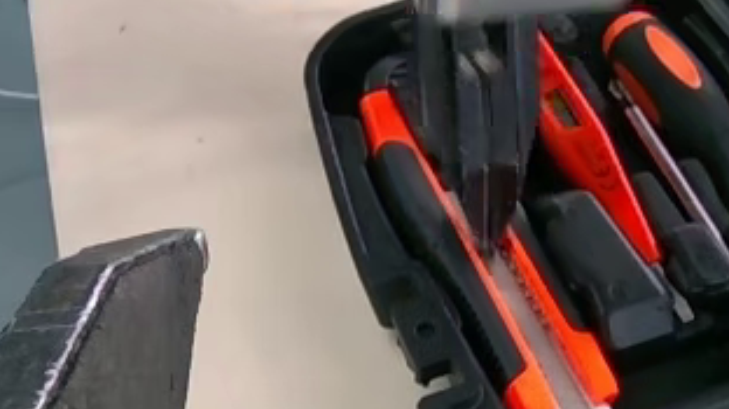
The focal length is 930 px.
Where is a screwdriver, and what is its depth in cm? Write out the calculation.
Pixel: (657, 68)
Endpoints: (666, 139), (722, 93)
Size in pixels = sqrt((722 - 666)**2 + (139 - 93)**2) = 72 px
Actual size ~ 2.3 cm
Distance from the camera = focal length * actual size / size in pixels = 930 * 2.3 / 72 = 29.7 cm
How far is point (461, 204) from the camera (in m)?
0.253
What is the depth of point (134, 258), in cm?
8.4
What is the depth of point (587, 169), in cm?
27.6
